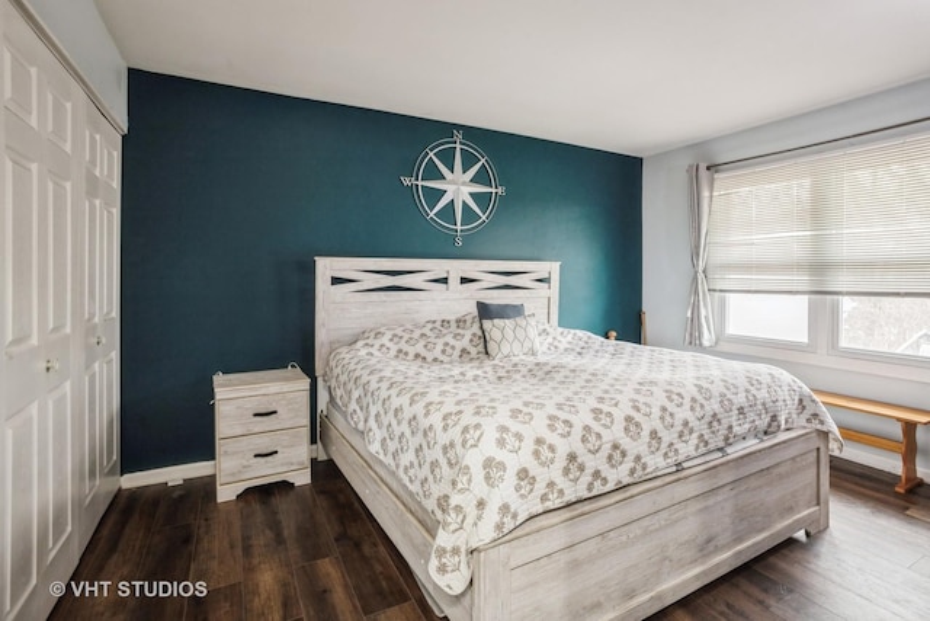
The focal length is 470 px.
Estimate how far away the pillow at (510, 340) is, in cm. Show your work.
Opposite edges: (484, 338), (538, 338)
Physical size ≈ 35.9 cm
Size in the image = 538 - 484 = 54 px
Distance = focal length × physical size / size in the image = 470 × 35.9 / 54 = 312.5 cm
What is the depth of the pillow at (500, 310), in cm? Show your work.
Opposite edges: (477, 310), (525, 310)
Physical size ≈ 33.9 cm
Size in the image = 525 - 477 = 48 px
Distance = focal length × physical size / size in the image = 470 × 33.9 / 48 = 331.9 cm
